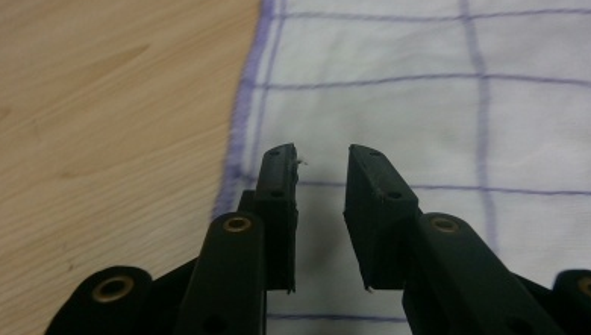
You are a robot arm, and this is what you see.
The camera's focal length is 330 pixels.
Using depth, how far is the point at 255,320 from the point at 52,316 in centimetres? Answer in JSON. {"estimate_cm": 11.0}
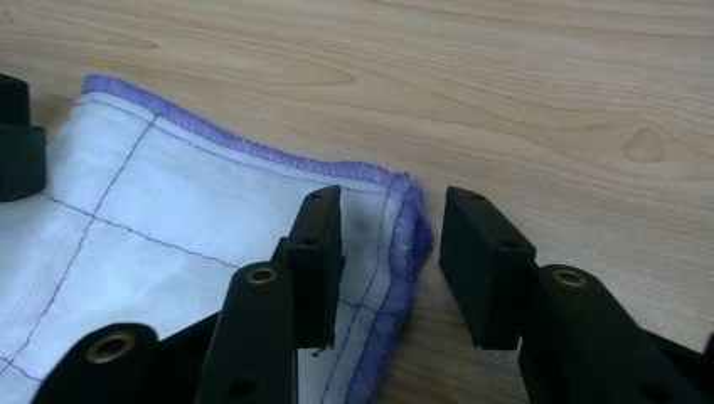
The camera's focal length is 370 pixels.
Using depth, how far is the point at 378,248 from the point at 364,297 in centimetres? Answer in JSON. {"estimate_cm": 1.3}
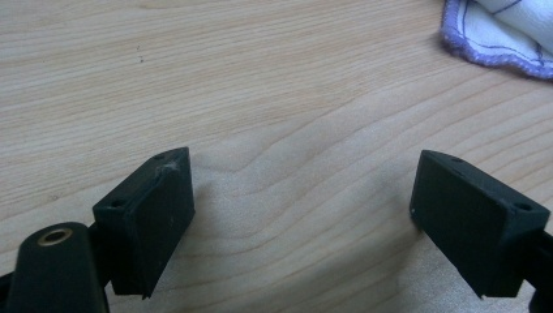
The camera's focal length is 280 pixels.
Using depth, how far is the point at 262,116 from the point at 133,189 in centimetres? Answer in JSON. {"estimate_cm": 6.5}
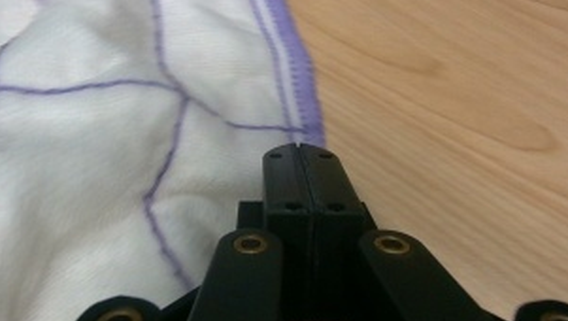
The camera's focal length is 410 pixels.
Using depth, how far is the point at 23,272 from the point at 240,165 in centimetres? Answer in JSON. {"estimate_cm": 5.2}
